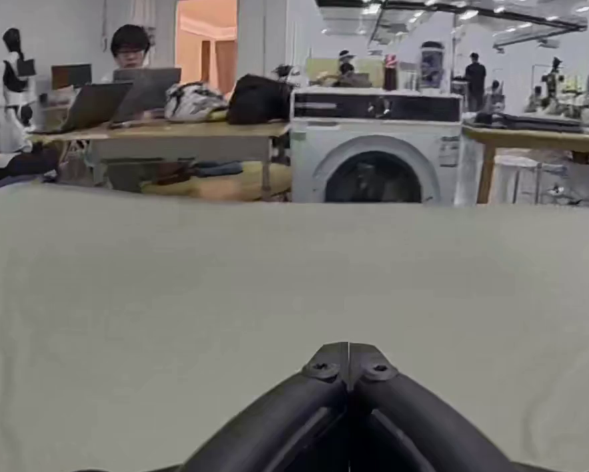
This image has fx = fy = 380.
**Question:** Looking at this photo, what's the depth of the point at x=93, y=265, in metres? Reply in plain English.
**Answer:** Maybe 0.65 m.

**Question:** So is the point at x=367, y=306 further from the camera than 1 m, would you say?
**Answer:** no

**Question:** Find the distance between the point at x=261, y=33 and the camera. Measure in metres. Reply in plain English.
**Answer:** About 5.57 m from the camera.

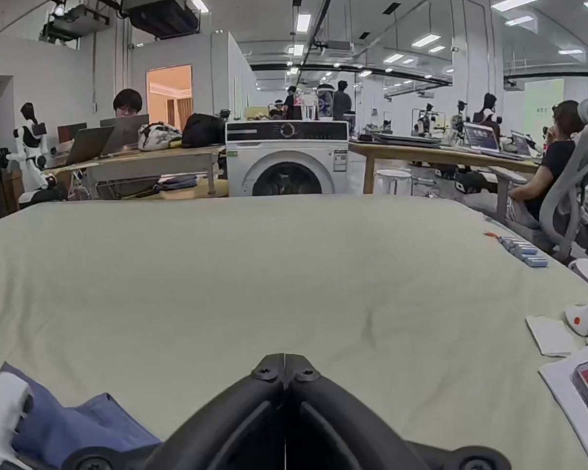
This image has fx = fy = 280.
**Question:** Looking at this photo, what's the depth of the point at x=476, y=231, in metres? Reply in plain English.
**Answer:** Maybe 0.68 m.

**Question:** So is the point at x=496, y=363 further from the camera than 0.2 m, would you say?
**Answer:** yes

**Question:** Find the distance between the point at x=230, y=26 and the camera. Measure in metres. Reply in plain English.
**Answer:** About 6.54 m from the camera.

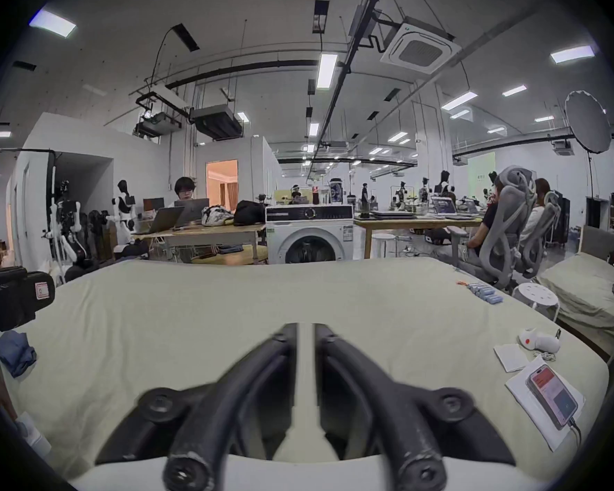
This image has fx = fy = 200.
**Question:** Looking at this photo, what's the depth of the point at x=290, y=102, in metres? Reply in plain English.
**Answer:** Maybe 6.70 m.

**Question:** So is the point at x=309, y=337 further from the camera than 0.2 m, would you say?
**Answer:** yes

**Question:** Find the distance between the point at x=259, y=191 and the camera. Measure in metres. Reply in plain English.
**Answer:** About 6.03 m from the camera.

